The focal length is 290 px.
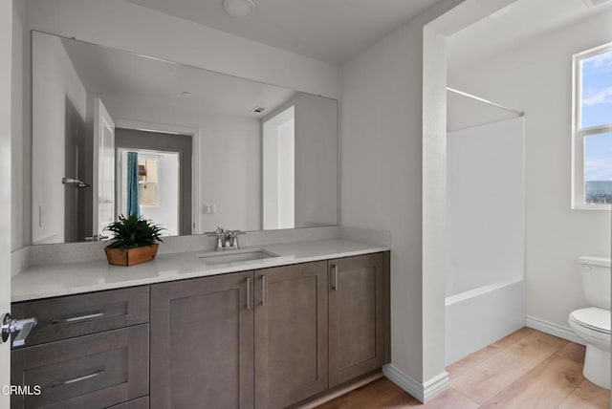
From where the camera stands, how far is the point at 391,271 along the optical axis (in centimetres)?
197

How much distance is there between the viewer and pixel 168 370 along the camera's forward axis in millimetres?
1266

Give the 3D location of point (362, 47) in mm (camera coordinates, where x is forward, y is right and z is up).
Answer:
(2143, 413, 1143)

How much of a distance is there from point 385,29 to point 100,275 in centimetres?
212

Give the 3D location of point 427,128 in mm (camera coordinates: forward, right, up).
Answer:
(1767, 731, 456)

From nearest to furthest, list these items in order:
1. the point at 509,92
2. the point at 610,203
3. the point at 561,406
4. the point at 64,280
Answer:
the point at 64,280, the point at 561,406, the point at 610,203, the point at 509,92

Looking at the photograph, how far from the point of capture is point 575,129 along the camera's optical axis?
240 centimetres

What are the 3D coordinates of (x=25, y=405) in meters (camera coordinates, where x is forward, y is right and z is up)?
(1.03, -0.98, -0.70)

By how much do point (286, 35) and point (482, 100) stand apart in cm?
170

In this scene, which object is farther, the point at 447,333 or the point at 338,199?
the point at 338,199

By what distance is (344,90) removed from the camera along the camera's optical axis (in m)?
2.43

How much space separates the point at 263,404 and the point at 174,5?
223cm

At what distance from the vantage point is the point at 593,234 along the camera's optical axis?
229cm

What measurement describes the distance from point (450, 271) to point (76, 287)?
3.20 m

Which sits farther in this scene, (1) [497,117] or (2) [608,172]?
(1) [497,117]

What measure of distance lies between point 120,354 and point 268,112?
5.59ft

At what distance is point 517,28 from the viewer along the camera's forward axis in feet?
7.68

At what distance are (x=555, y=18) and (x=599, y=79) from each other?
0.60 meters

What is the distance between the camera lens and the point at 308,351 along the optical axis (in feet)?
5.44

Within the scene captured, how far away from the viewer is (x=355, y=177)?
7.54ft

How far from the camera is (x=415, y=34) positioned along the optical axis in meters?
1.78

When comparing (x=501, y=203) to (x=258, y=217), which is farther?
(x=501, y=203)

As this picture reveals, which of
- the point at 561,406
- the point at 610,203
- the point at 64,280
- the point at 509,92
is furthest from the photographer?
the point at 509,92
